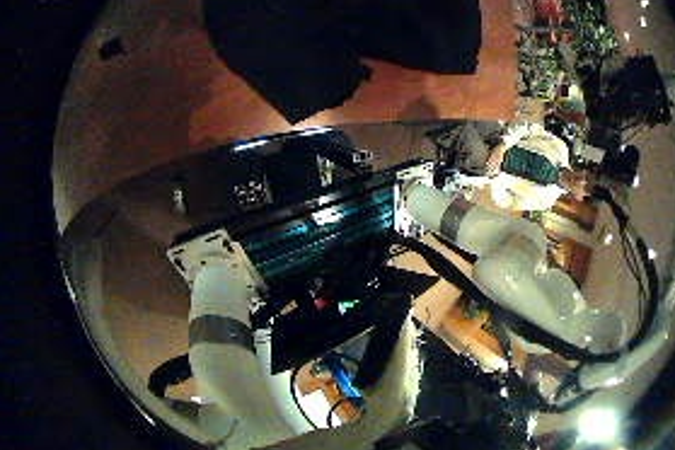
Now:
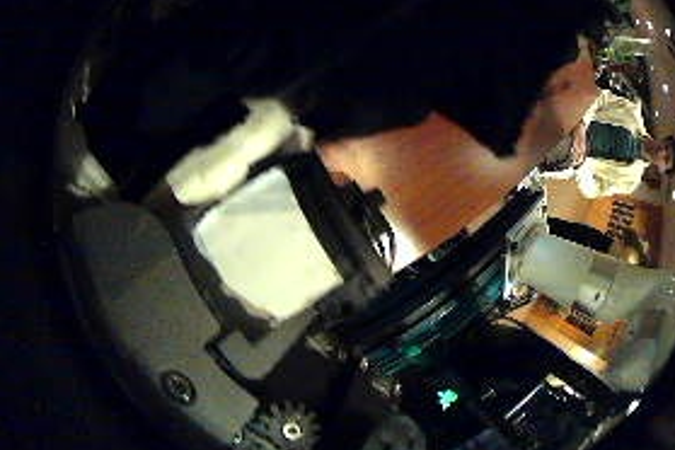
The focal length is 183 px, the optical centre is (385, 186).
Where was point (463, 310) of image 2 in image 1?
[360, 217]
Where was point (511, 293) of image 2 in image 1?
[401, 227]
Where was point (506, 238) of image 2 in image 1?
[395, 173]
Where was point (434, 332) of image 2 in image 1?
[337, 226]
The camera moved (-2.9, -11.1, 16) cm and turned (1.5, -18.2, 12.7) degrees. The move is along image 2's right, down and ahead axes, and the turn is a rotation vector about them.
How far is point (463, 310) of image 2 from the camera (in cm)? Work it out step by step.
Match in image 1: (360, 217)
Lens distortion: too large to triangulate
Depth by eye ≈ 22.7 cm
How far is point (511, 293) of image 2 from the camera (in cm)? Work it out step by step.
Match in image 1: (401, 227)
Lens distortion: too large to triangulate
Depth by eye ≈ 26.5 cm
